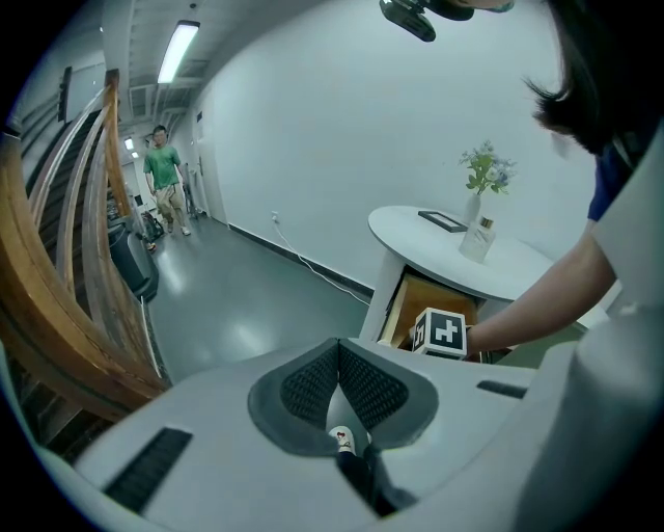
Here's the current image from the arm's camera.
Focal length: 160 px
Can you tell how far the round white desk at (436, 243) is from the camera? 341 mm or so.
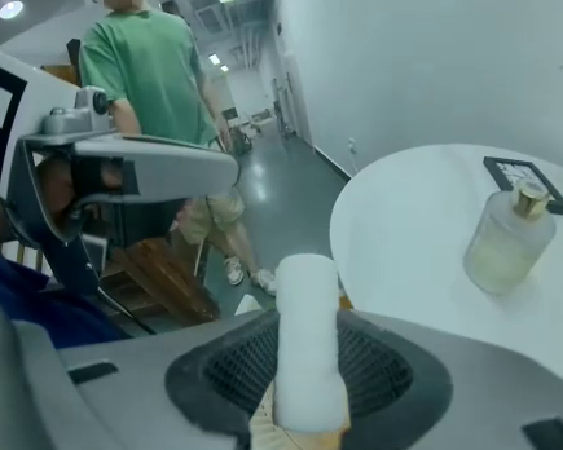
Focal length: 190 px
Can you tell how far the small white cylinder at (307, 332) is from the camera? 94 mm or so.
